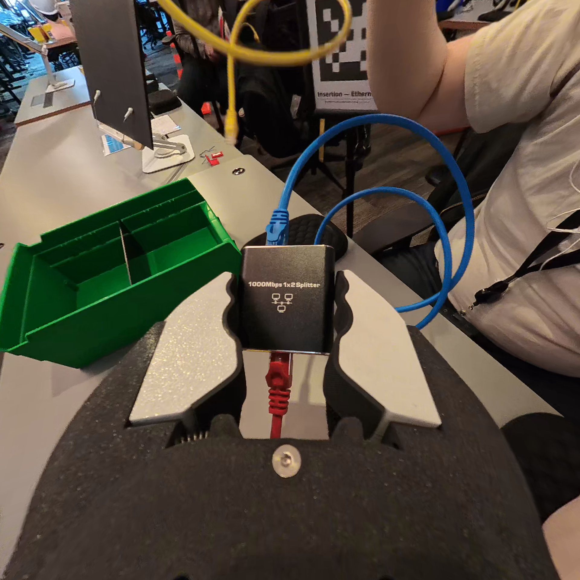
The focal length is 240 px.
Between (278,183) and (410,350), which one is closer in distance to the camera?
(410,350)

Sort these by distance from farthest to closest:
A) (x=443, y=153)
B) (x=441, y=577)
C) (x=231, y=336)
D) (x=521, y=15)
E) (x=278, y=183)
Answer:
(x=278, y=183)
(x=521, y=15)
(x=443, y=153)
(x=231, y=336)
(x=441, y=577)

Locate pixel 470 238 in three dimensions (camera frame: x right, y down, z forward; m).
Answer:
(0.134, -0.038, 0.181)

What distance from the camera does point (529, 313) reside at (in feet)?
1.136

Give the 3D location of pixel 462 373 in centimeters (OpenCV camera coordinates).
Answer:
(20.1, 9.7, 28.4)

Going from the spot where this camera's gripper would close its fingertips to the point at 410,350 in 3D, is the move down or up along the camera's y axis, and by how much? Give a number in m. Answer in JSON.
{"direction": "down", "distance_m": 0.029}

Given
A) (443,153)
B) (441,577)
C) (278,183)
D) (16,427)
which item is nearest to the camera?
(441,577)

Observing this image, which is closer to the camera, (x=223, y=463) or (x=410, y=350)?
(x=223, y=463)

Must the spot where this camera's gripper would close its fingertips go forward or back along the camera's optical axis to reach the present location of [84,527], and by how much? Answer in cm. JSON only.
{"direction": "back", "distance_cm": 10.3}

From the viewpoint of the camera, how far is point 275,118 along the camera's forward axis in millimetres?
1139

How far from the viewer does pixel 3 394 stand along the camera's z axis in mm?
339

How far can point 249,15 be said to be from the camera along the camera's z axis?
0.961m

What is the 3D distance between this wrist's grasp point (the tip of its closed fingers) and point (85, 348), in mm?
337

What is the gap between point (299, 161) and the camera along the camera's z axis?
0.495 ft

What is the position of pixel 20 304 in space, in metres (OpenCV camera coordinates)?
(-0.356, 0.019, 0.321)

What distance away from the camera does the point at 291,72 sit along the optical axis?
106.9 cm

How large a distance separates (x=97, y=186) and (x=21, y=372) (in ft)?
2.033

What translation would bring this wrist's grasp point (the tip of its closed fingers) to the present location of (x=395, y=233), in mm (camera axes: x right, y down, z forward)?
(251, -125, 434)

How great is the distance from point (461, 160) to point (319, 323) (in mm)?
718

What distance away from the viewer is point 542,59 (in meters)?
0.271

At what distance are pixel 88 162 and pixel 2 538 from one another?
103.5 centimetres

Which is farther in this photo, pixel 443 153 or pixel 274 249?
pixel 443 153

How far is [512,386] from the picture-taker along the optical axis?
0.884ft

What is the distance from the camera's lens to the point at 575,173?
0.275m

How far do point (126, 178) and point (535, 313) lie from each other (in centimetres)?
102.4

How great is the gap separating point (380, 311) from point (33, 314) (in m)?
0.447

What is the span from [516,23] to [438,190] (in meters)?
0.438
